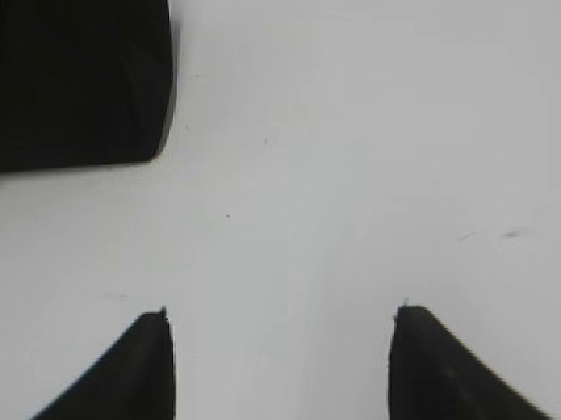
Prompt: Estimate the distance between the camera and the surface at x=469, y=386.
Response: 8.9 cm

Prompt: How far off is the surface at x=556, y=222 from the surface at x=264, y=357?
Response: 19.5 cm

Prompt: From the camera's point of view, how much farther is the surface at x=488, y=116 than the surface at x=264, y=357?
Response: 9.1 cm

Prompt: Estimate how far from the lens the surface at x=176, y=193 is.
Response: 42.0 cm

